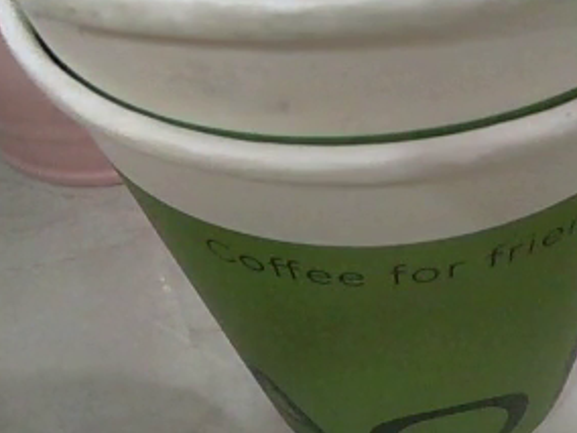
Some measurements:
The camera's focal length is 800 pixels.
Which is at a greater distance from the camera, the spot at x=508, y=324 or the spot at x=7, y=330? the spot at x=7, y=330
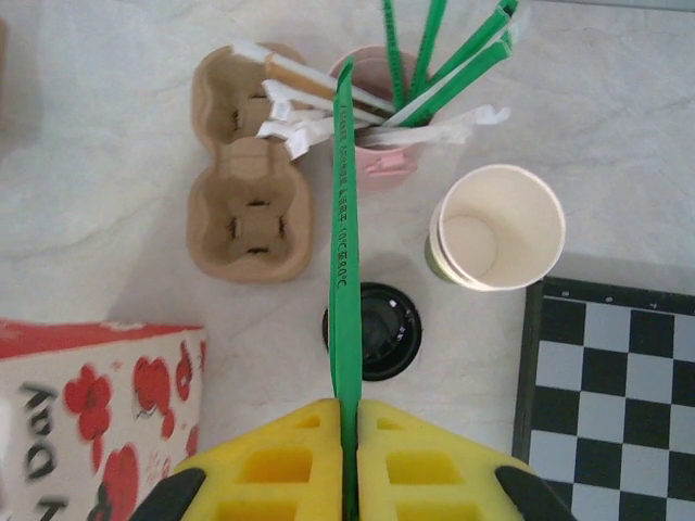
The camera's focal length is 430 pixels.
Which is at a greater distance from the camera, the spot at x=314, y=43 or the spot at x=386, y=115? the spot at x=314, y=43
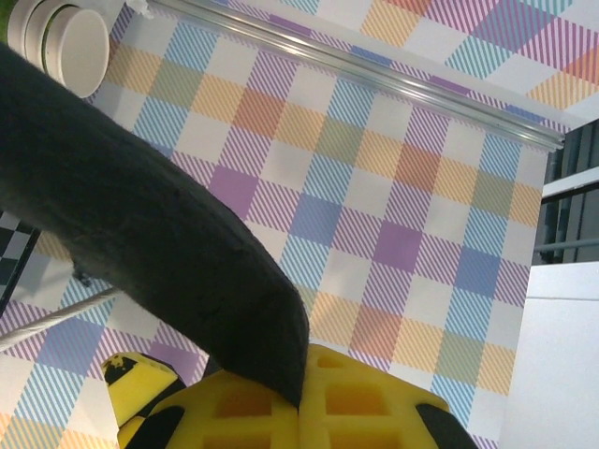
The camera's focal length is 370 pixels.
Which is at a greater distance from the camera, the spot at x=252, y=229 or the spot at x=536, y=318? the spot at x=536, y=318
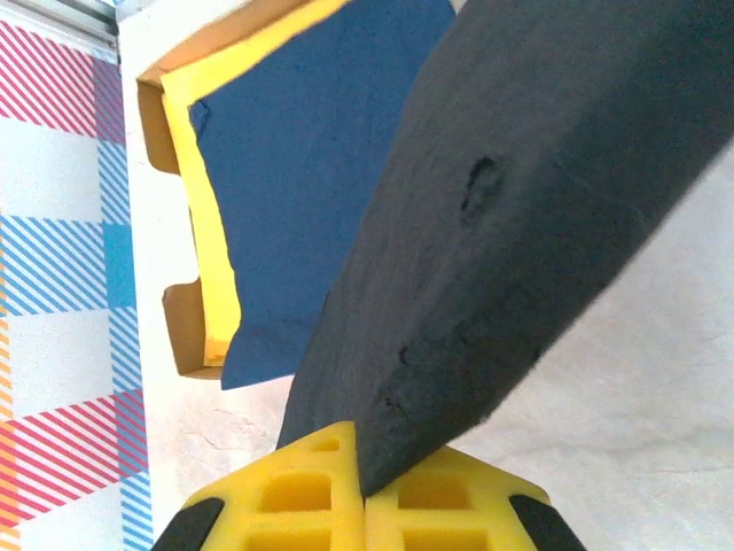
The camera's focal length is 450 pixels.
Which is at a greater distance from the camera, the spot at x=404, y=47 or the spot at x=33, y=96? the spot at x=33, y=96
